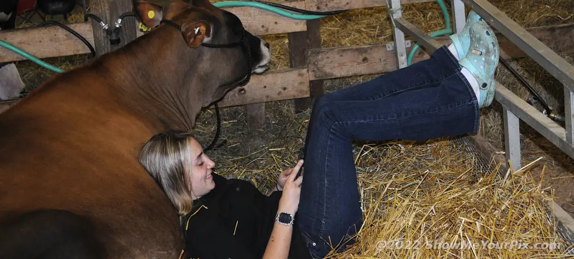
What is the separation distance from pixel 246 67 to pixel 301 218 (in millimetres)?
1536

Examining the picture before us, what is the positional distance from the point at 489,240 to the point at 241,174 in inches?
89.9

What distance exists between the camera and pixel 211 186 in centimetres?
312

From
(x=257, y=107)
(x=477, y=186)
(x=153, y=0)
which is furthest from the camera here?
(x=153, y=0)

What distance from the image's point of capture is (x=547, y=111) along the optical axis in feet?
13.3

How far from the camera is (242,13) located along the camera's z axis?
14.9 ft

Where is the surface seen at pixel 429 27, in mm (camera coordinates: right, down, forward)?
(1509, -1075, 5805)

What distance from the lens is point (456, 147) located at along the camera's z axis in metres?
3.90

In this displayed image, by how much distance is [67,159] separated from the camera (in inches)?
107

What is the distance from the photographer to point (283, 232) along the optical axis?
2.90m

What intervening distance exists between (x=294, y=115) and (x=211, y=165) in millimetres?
2050

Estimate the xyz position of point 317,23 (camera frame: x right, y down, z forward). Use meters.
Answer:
(0.26, -0.91, 4.72)

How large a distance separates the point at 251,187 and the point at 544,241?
161cm

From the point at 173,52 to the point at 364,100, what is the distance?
1504mm

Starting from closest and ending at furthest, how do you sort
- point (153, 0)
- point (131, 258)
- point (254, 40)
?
point (131, 258) → point (254, 40) → point (153, 0)

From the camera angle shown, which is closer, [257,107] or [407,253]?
[407,253]

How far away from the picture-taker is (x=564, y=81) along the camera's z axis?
2377 mm

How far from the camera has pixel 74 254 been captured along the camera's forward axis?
2.28m

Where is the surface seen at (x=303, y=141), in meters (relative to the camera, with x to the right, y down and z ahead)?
(0.14, 0.10, 4.79)

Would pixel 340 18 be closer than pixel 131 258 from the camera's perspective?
No

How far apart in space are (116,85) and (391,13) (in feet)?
7.64

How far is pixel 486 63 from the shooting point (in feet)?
9.39

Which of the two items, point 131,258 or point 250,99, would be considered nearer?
point 131,258
